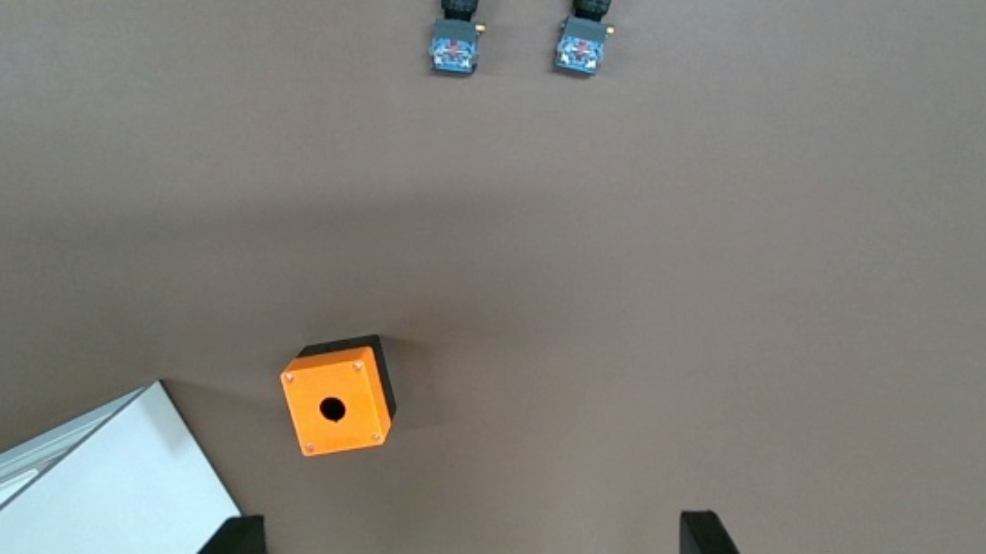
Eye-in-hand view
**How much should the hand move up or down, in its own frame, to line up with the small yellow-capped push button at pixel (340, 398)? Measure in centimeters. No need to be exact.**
Go 10 cm down.

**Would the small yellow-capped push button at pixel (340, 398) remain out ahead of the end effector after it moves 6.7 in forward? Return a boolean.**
True

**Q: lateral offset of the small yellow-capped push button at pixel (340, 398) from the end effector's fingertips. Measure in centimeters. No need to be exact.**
I'd say 13 cm left.

